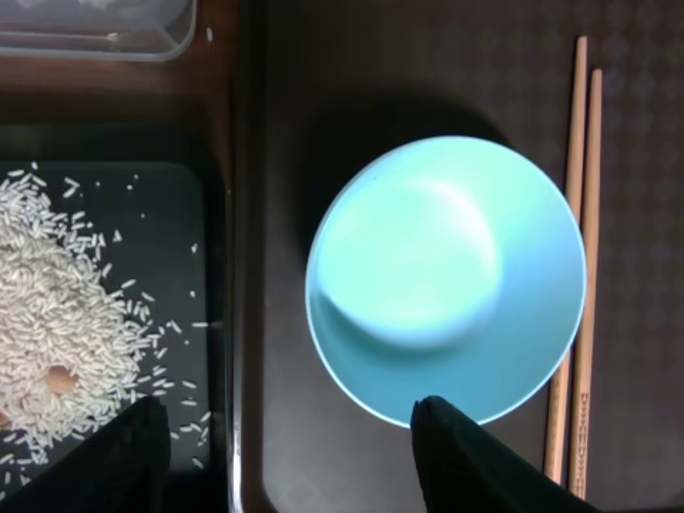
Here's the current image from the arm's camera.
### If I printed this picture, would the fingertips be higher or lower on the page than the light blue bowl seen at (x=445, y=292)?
lower

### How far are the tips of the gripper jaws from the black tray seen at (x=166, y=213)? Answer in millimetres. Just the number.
142

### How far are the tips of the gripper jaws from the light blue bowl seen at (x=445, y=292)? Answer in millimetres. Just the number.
158

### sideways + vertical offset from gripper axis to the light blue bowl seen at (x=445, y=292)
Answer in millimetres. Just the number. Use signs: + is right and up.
(79, -46)

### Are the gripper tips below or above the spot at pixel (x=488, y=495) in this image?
above

